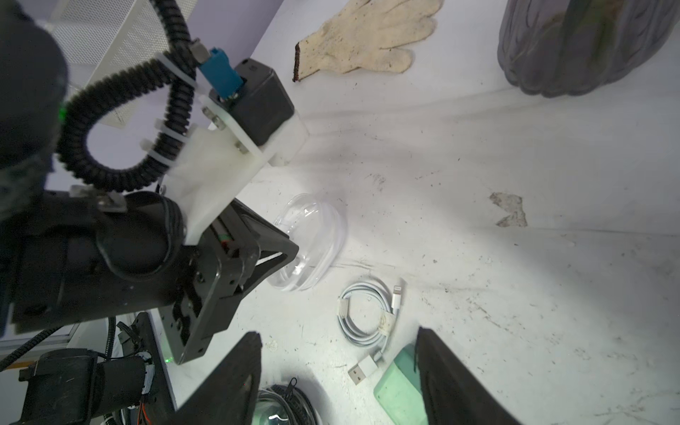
Were this image turned on its side counterclockwise, would the cream knitted glove be shown below or above the dark ribbed vase? -> below
A cursor meant for the dark ribbed vase was placed on the cream knitted glove by mistake. Which direction, as seen in this photo, corrects it: right or left? -> right
